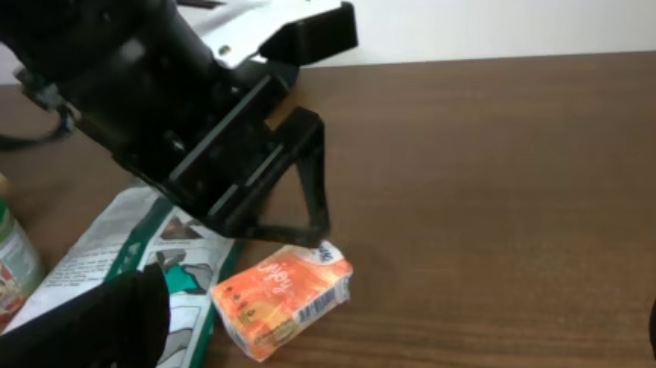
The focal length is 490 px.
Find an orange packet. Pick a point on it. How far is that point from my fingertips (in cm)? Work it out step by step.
Where the fingertips would meet: pixel (396, 302), depth ≈ 9.5 cm
Orange packet: pixel (282, 293), depth ≈ 28.6 cm
Ahead = object depth - fingertip depth = 28.6 - 9.5 = 19.1 cm
Right of the fingertips ≈ -6.6 cm
Down from the fingertips ≈ 6.5 cm
Distance = √(ahead² + right² + down²) = √(19.1² + (-6.6)² + 6.5²) = 21.2 cm
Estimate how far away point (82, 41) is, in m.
0.172
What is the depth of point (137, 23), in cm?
18.5
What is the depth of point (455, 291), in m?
0.307
